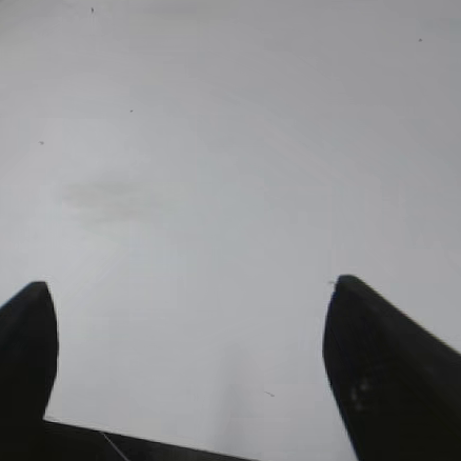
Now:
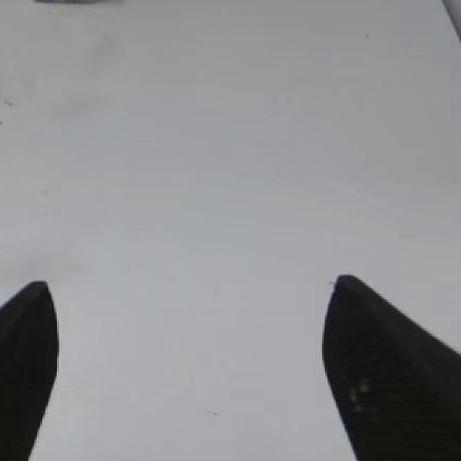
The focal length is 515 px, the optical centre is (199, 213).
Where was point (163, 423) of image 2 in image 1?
[213, 354]
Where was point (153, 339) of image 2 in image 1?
[215, 262]
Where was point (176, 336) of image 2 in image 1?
[241, 263]
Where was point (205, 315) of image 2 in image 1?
[277, 246]
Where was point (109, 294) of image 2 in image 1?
[175, 201]
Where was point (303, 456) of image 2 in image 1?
hidden
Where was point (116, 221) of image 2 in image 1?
[192, 113]
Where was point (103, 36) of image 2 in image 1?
out of view
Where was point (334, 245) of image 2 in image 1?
[444, 191]
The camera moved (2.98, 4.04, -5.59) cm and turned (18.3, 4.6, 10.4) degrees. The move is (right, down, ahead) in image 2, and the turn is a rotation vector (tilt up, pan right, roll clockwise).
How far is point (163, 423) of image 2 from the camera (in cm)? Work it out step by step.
In image 1: (213, 354)
Lens distortion: small
Corrected for the turn = (213, 354) rotated by (-18.3, -4.6, -10.4) degrees = (216, 552)
Disparity in y = 552 - 423 = 129 px
Pixels from centre = 552 - 213 = 339 px
Depth = (focal length * move down - pixels from centre * move ahead) / disparity = (515 * 4.04 - 339 * (-5.59)) / 129 = (2080.6 - (-1895.01)) / 129 = 3975.61 / 129 = 30.8 cm
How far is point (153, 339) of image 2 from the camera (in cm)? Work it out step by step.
In image 1: (215, 262)
Lens distortion: small
Corrected for the turn = (215, 262) rotated by (-18.3, -4.6, -10.4) degrees = (198, 438)
Disparity in y = 438 - 339 = 99 px
Pixels from centre = 438 - 213 = 225 px
Depth = (focal length * move down - pixels from centre * move ahead) / disparity = (515 * 4.04 - 225 * (-5.59)) / 99 = (2080.6 - (-1257.75)) / 99 = 3338.35 / 99 = 33.7 cm
